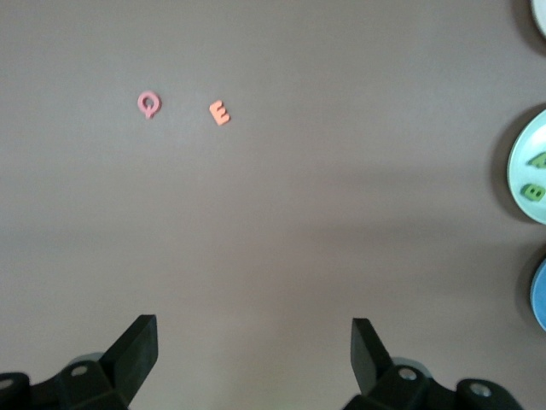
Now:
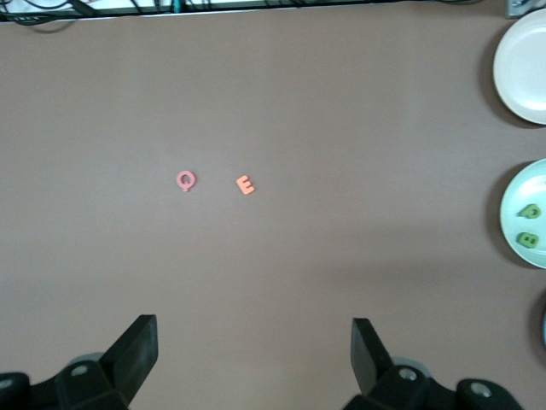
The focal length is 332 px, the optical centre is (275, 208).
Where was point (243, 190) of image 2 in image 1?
[217, 118]
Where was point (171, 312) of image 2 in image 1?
[134, 253]
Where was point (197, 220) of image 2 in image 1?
[163, 152]
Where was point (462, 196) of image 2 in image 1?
[469, 138]
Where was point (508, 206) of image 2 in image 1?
[518, 153]
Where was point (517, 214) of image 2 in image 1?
[527, 163]
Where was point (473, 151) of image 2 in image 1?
[490, 86]
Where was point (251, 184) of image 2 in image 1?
[226, 112]
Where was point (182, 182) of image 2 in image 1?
[145, 105]
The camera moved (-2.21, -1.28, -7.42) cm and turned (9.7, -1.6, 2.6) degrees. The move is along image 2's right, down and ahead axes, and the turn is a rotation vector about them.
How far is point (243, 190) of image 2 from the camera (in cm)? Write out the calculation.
Match in image 1: (217, 118)
Lens distortion: small
With the camera's turn undone = (217, 118) rotated by (-9.7, 1.6, -2.6) degrees = (225, 179)
Parallax in x = 225 − 243 = -18 px
Pixels from centre = 225 − 275 = -50 px
Depth = (focal length × move right − pixels from centre × move ahead) ÷ parallax = (332 × (-2.21) − (-50) × (-7.42)) ÷ (-18) = (-733.72 − 371) ÷ (-18) = -1104.72 ÷ (-18) = 61.4 cm
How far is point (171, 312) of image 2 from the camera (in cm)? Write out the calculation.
Match in image 1: (134, 253)
Lens distortion: small
With the camera's turn undone = (134, 253) rotated by (-9.7, 1.6, -2.6) degrees = (143, 318)
Parallax in x = 143 − 171 = -28 px
Pixels from centre = 143 − 275 = -132 px
Depth = (focal length × move right − pixels from centre × move ahead) ÷ parallax = (332 × (-2.21) − (-132) × (-7.42)) ÷ (-28) = (-733.72 − 979.44) ÷ (-28) = -1713.16 ÷ (-28) = 61.2 cm
